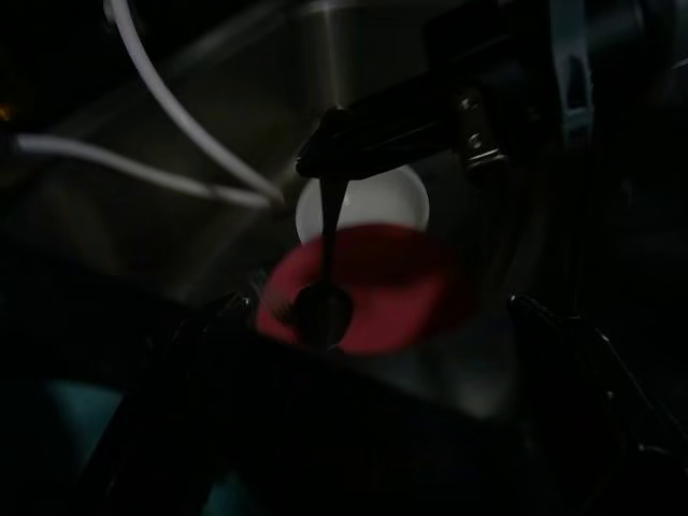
In this image, the depth of the spot at (232, 278) is roughly 429mm.
Of the spot at (348, 41) and the spot at (165, 184), the more remote from the camera is the spot at (348, 41).
The spot at (235, 276) lies at roughly 430mm from the camera.
In camera coordinates, the spot at (43, 196) has a depth of 304mm.
The distance separating the spot at (165, 184) and the spot at (601, 48) is roughly 320mm.
Between the spot at (46, 199) and the spot at (601, 48), the one that comes first in depth is the spot at (601, 48).
